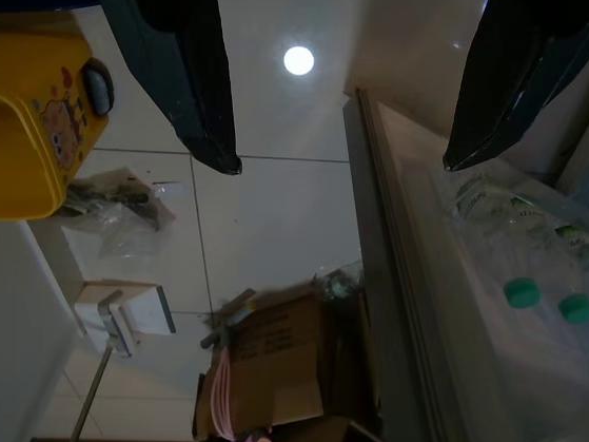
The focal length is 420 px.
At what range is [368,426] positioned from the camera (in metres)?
1.03

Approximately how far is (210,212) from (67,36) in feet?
1.60

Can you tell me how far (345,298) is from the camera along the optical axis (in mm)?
1203

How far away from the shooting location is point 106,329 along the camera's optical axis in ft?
4.15

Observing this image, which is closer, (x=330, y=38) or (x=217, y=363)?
(x=330, y=38)

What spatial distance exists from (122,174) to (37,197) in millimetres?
272

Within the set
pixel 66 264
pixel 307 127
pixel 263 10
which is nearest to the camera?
pixel 263 10

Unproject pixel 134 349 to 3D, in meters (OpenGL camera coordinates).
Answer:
(-0.519, -0.417, -1.366)

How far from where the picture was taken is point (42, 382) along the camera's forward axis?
43.27 inches

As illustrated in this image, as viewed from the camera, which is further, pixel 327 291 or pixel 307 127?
pixel 327 291

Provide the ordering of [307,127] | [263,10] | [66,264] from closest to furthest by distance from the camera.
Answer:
[263,10]
[307,127]
[66,264]

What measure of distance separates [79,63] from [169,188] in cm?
34.4

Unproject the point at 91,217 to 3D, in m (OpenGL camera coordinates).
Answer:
(-0.478, 0.008, -0.988)

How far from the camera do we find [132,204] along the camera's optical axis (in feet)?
3.32

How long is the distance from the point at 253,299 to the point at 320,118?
2.081 ft

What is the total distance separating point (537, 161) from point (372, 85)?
44.5cm

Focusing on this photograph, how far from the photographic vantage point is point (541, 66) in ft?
0.22

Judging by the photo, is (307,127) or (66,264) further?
(66,264)

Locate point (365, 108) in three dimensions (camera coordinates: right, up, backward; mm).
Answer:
(126, 201, -736)

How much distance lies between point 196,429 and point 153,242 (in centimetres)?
52.9

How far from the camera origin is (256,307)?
131.2 cm

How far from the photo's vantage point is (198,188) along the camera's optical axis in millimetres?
1032

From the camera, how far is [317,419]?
1.01 metres
